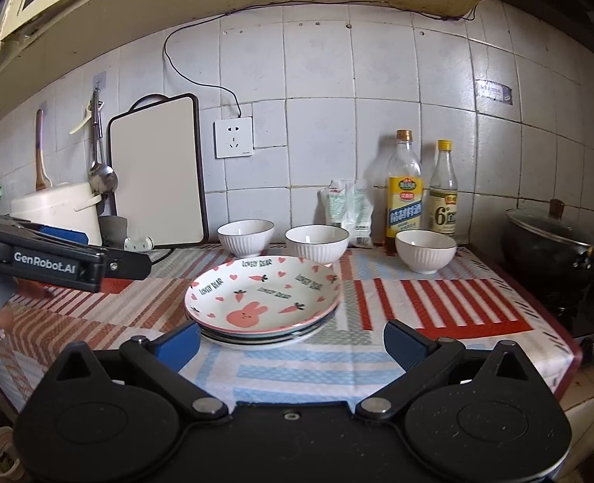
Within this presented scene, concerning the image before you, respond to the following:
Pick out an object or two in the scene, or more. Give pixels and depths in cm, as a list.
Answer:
- striped cloth (430,304): 38.8 cm

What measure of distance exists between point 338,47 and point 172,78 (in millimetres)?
402

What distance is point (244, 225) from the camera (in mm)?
637

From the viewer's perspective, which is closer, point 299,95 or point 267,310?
point 267,310

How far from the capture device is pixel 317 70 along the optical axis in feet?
1.818

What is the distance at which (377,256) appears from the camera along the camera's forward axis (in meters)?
0.573

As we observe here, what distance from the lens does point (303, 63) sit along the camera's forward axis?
1.807 ft

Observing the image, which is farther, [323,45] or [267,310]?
[323,45]

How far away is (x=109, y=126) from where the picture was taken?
60.3cm

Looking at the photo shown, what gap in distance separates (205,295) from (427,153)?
0.556 meters

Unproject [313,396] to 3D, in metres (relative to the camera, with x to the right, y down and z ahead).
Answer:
(0.016, 0.147, 0.243)

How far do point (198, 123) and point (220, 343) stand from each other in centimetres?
51.1

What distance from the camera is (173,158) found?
0.611m

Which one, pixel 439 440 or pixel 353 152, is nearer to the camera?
pixel 439 440

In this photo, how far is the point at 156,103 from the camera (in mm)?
582

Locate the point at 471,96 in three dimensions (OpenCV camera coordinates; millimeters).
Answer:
(420, -358, 530)

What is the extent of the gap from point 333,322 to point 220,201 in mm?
437

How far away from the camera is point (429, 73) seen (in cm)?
52.7
